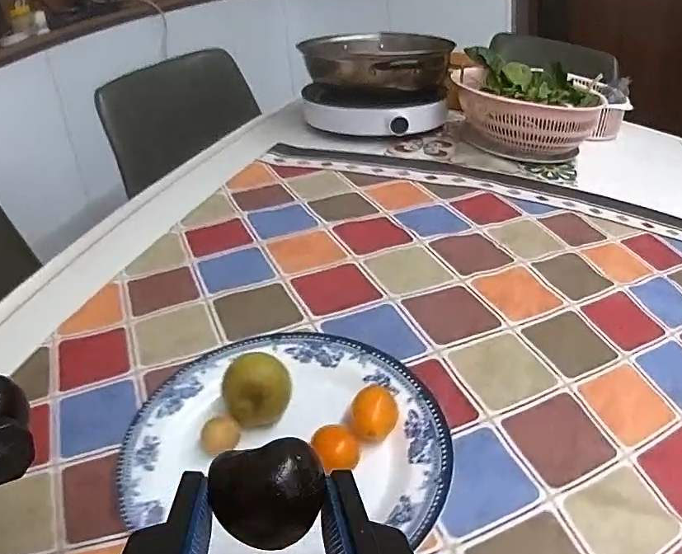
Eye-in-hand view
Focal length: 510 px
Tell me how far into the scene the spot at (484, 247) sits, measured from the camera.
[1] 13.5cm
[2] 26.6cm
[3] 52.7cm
[3] 52.7cm
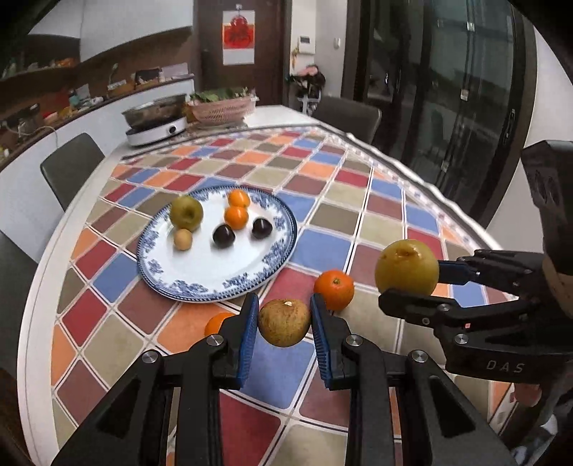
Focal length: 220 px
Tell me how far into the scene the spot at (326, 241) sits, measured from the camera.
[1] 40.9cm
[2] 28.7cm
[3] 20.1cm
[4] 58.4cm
[2] 28.7cm
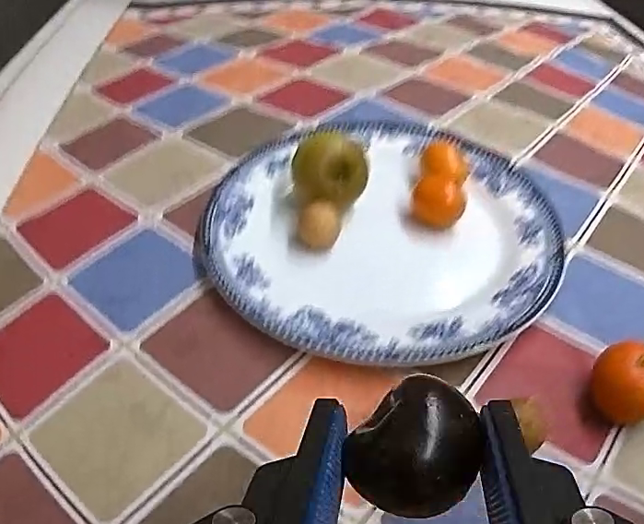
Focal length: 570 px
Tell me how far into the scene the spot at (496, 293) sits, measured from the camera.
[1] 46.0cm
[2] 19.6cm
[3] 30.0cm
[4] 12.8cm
[3] 30.0cm
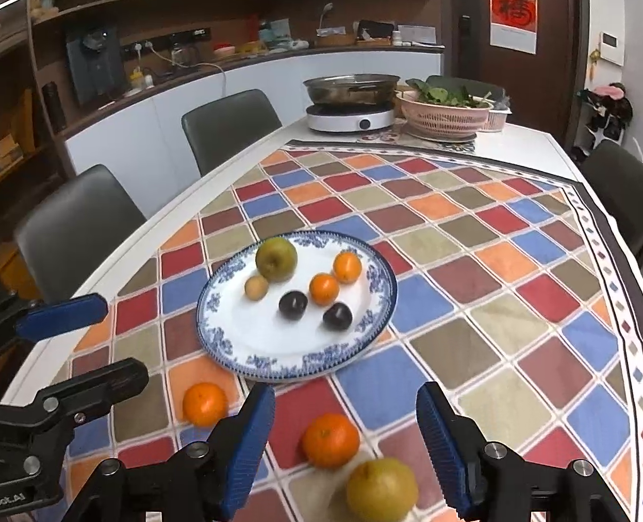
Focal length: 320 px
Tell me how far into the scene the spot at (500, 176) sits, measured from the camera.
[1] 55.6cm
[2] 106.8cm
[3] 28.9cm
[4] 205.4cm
[1] 55.6cm
